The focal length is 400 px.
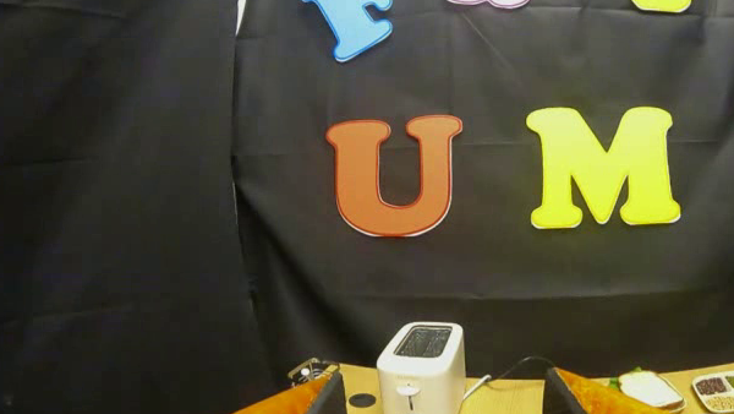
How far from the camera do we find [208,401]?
78.8 centimetres

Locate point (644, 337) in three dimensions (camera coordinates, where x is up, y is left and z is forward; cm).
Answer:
(-32.9, -58.4, 64.5)

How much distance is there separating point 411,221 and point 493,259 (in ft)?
0.646

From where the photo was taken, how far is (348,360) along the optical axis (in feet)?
2.951

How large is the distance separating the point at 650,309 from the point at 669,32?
2.396 ft

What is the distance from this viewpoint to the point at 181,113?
809 millimetres

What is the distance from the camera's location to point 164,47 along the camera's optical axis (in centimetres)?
75.6

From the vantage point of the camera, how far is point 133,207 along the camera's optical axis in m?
0.719

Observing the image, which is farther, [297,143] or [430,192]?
[297,143]

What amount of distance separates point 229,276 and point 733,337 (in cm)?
121.9

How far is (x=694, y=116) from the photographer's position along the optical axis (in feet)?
1.986

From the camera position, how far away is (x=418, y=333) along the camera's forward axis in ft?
2.169

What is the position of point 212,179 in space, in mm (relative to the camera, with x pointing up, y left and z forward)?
(72, 369, 872)

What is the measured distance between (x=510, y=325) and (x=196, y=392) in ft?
2.470

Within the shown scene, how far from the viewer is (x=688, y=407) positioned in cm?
41.4

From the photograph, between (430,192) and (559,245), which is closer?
(559,245)

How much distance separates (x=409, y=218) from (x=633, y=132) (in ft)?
1.744

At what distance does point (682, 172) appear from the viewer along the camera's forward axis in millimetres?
626

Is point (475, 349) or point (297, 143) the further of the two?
point (297, 143)

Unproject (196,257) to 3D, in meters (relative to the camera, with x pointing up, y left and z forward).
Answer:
(-0.126, 0.394, 0.826)

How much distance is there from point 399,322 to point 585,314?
408 millimetres
